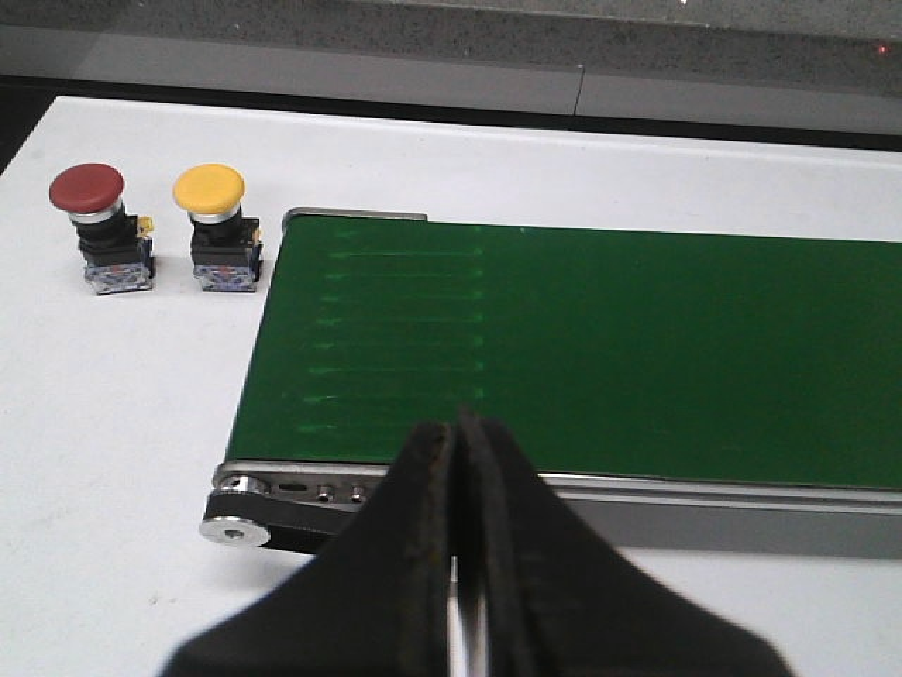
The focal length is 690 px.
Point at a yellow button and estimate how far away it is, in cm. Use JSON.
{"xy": [207, 189], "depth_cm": 38.3}
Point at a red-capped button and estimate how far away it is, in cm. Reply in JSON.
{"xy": [86, 189], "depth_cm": 37.7}
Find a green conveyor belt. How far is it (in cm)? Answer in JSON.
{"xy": [730, 358], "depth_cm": 33.3}
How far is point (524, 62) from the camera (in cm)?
51.3
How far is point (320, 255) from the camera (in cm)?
36.6
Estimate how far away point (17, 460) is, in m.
0.355
